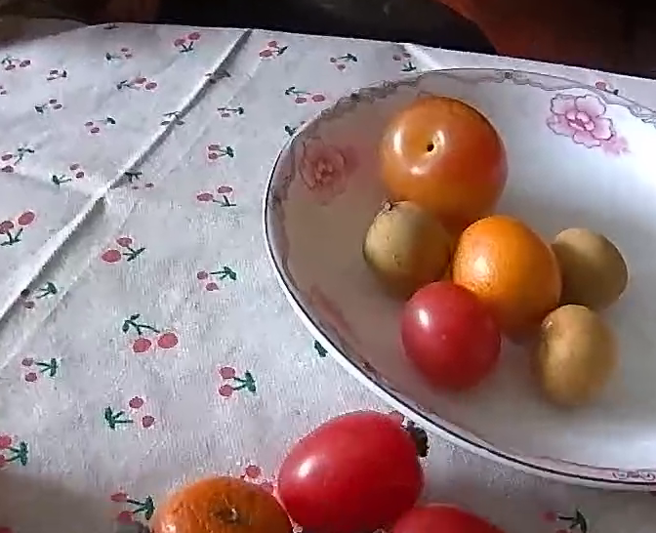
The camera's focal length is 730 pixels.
the tablecloth at (38,245) to the spot at (390,510) dist (metres) = 0.16
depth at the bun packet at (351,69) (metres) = No bun packet in this image
the spot at (199,363) depth estimate (metres) = 0.21
proximity winner the spot at (88,102) vs the spot at (385,375) = spot at (385,375)
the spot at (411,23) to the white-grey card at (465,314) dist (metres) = White-grey card not found
